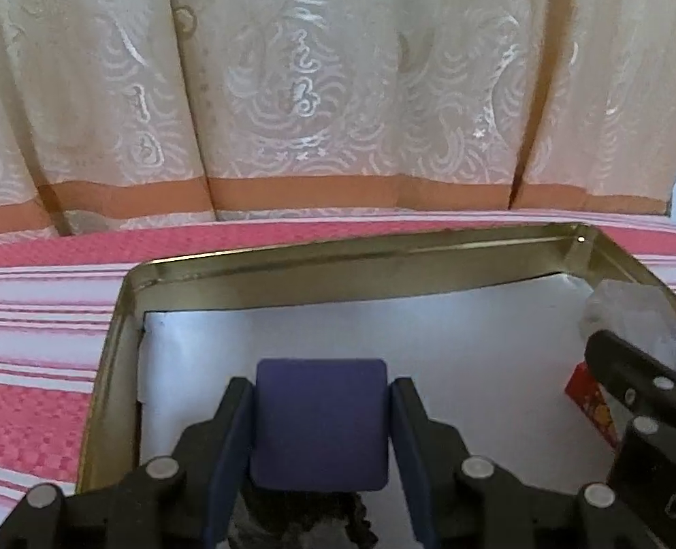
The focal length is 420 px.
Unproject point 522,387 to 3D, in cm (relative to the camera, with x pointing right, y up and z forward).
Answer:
(9.5, -5.7, 19.3)

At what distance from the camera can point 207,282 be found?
8.06 inches

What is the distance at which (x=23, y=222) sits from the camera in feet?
0.957

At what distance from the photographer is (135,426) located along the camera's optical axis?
0.159 metres

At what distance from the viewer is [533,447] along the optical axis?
0.537ft

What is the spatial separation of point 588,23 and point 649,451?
1.084 feet

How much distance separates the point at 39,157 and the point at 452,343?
0.359m

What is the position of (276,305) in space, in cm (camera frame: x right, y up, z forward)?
(-3.4, -1.7, 22.6)

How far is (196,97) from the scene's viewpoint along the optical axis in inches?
11.02

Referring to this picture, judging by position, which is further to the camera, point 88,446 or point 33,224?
point 33,224

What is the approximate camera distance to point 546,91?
0.301m

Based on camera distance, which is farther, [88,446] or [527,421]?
[527,421]

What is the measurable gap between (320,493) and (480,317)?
158 millimetres

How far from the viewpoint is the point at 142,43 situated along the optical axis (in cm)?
23.1

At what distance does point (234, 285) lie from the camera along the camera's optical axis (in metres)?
0.211

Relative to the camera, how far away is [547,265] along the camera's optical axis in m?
0.263

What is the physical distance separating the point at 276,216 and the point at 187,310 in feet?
0.499

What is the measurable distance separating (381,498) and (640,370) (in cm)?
10.7

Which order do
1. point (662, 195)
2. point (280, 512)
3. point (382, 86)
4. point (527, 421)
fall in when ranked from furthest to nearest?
point (662, 195) > point (382, 86) > point (527, 421) > point (280, 512)

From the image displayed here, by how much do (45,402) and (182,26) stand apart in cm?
26.3

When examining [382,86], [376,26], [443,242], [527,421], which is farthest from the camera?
[382,86]

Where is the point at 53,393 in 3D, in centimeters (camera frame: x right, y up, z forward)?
(-15.2, -6.3, 17.9)

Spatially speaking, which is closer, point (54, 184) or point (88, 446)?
point (88, 446)
